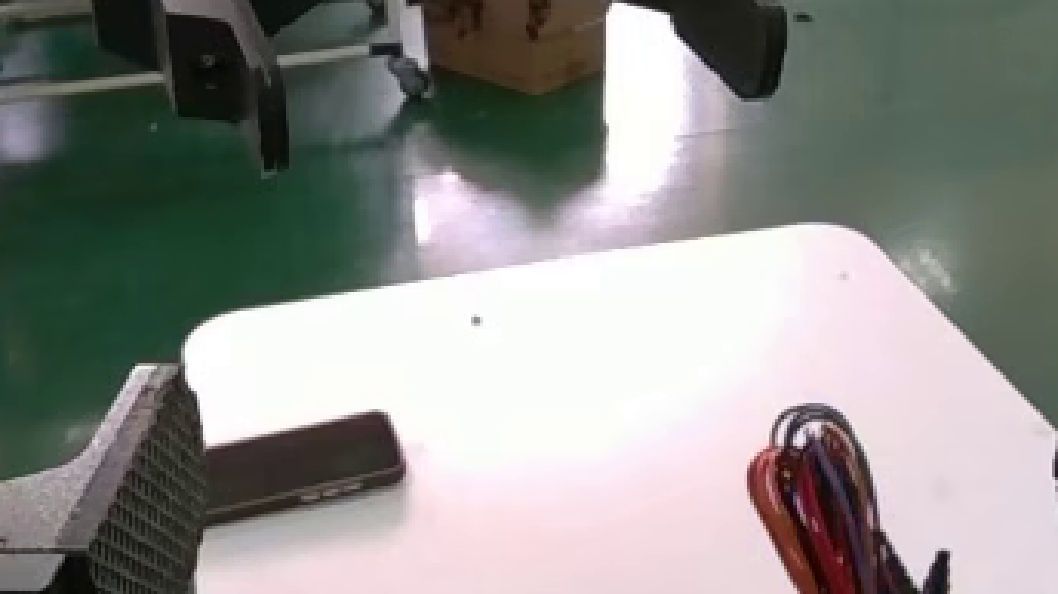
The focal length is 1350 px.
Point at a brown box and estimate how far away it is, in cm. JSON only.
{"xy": [512, 32], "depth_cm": 312.5}
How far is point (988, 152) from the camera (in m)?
2.96
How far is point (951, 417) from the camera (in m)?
0.94
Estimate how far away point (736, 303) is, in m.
1.08
